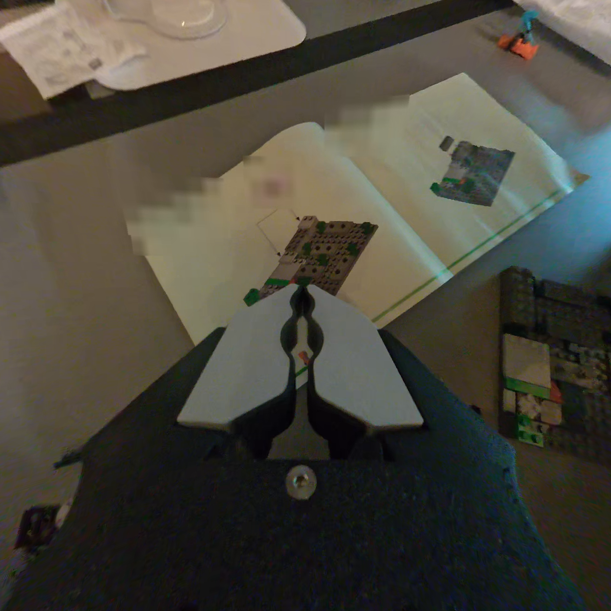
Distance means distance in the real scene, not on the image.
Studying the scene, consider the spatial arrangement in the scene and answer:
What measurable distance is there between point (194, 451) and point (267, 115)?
288mm

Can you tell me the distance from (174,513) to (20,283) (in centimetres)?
22.4

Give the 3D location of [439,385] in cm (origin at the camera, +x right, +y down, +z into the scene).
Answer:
(3.9, 2.3, 7.4)

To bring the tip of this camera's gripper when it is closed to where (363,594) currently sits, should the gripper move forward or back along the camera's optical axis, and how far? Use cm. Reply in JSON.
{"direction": "back", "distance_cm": 10.7}

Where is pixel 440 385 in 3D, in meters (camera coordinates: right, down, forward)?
(0.039, 0.023, 0.074)

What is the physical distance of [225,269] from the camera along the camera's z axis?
19.3 cm

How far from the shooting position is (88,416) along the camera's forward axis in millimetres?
157

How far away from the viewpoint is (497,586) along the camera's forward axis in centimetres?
3.8

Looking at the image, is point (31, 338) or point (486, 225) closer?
point (31, 338)

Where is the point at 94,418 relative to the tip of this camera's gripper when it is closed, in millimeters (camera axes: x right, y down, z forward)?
(-127, 78, 13)

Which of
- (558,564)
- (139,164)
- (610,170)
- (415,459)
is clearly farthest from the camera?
(610,170)

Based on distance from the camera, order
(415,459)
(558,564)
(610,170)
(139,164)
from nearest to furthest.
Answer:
1. (415,459)
2. (558,564)
3. (139,164)
4. (610,170)

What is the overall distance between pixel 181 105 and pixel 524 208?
33.4 cm

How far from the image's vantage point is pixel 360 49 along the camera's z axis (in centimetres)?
29.1

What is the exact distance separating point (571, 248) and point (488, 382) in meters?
0.157

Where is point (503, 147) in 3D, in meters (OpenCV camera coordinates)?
(0.201, -0.161, 0.260)

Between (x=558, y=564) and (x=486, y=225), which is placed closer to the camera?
(x=558, y=564)

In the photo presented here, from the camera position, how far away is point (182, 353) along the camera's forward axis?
0.569 feet

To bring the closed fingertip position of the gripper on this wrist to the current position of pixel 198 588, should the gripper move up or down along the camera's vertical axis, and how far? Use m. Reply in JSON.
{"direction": "down", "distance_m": 0.050}

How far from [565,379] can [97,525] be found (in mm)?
266

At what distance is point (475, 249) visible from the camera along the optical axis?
216 millimetres

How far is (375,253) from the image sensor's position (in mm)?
190

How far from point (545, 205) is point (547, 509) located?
0.813 ft

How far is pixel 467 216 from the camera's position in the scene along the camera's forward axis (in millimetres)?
227

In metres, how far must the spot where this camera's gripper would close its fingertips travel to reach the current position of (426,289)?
0.096

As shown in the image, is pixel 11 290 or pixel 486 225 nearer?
pixel 11 290

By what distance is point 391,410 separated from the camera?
67 mm
